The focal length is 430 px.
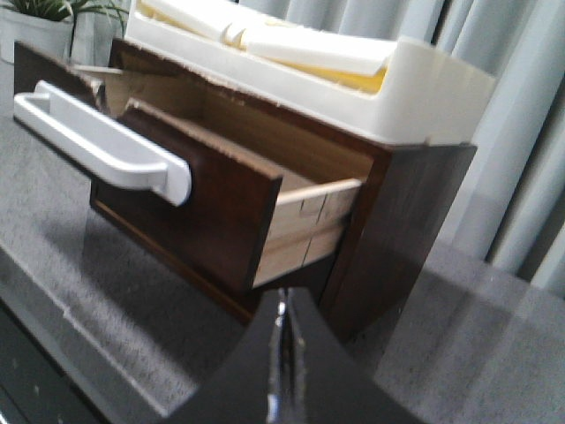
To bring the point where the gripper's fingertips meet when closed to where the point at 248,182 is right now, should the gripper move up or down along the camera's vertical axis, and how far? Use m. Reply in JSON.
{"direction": "up", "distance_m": 0.043}

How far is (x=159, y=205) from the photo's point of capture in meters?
0.29

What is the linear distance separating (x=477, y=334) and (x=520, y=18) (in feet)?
1.70

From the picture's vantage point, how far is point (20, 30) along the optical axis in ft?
3.61

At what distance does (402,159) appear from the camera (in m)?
0.33

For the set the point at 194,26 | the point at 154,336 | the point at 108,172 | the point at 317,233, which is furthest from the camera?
the point at 194,26

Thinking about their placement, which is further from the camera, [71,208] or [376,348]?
[71,208]

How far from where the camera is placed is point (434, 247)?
74.1 centimetres

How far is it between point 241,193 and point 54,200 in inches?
14.96

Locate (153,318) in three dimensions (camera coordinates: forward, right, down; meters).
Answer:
(0.387, -0.118, 0.103)

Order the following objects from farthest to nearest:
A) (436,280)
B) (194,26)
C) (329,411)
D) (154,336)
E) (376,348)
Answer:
(436,280) → (376,348) → (194,26) → (154,336) → (329,411)

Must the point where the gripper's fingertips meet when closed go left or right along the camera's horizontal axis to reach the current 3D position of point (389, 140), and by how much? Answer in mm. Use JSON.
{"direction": "right", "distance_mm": 77}

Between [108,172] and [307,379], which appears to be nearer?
[307,379]

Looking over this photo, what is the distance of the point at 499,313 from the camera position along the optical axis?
0.59 m

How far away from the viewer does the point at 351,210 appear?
329 millimetres

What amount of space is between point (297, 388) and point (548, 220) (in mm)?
772

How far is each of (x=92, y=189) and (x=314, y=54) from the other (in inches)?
13.13

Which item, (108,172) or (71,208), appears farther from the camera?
(71,208)

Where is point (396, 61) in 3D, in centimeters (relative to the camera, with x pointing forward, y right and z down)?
(30.1, 7.7, -9.8)

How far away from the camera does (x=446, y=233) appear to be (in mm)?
782

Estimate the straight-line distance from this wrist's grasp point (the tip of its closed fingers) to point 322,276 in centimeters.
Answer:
23.4

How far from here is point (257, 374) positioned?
0.244 feet

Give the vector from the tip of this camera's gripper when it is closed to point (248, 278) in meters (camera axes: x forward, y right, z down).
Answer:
(0.136, -0.023, 0.013)

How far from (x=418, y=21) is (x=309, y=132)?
563 mm

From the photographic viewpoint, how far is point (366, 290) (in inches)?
15.75

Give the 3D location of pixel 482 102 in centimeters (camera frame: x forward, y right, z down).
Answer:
(45.9, 20.7, -10.5)

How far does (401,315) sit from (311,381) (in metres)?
0.47
